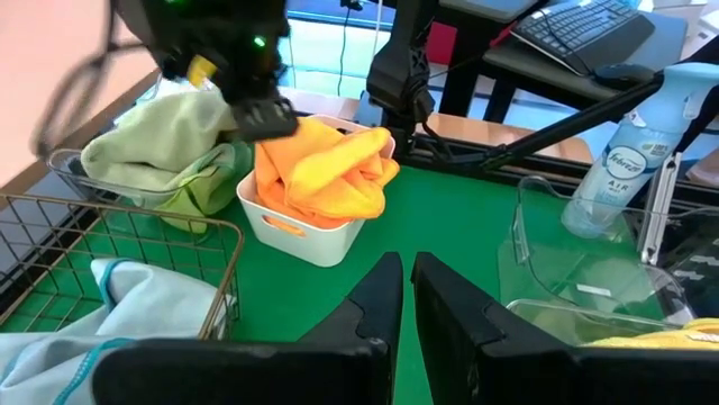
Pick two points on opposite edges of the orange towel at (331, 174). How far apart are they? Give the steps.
True size ≈ 16.0 cm
Edges: (255, 164), (386, 182)
Size in the image = √((386 - 255)² + (182 - 164)²) = 132 px
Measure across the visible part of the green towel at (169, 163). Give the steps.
True size ≈ 13.3 cm
Edges: (140, 106), (196, 215)
Size in the image = √((196 - 140)² + (215 - 106)²) = 123 px
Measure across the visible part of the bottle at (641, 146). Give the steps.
True size ≈ 6.0 cm
Edges: (618, 127), (661, 163)
Size in the image = √((661 - 618)² + (163 - 127)²) = 56 px
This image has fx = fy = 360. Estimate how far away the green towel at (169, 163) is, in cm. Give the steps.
Distance from the camera = focal length × true size / size in the image = 360 × 13.3 / 123 = 38.9 cm
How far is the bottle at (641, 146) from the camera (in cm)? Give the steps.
Distance from the camera = focal length × true size / size in the image = 360 × 6.0 / 56 = 38.6 cm
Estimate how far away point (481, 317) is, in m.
0.07
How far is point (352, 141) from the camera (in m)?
0.41
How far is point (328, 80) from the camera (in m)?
2.47
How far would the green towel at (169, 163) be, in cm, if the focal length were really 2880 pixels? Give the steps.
Distance from the camera = focal length × true size / size in the image = 2880 × 13.3 / 123 = 311.4 cm
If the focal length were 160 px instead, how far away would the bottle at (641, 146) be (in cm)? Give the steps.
Distance from the camera = focal length × true size / size in the image = 160 × 6.0 / 56 = 17.1 cm
